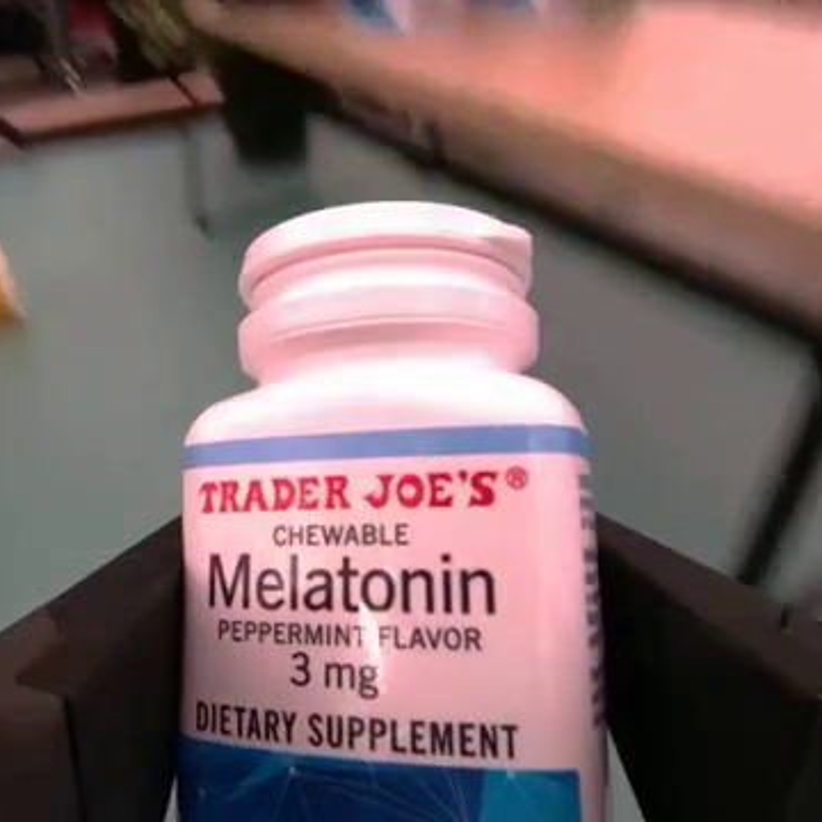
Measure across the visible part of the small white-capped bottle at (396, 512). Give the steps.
Actual size: about 4.5 cm
Opposite edges: (186, 512), (590, 512)
Apparent size = 590 - 186 = 404 px
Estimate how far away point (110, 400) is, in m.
0.359
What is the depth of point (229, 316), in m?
0.418
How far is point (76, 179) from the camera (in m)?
0.574
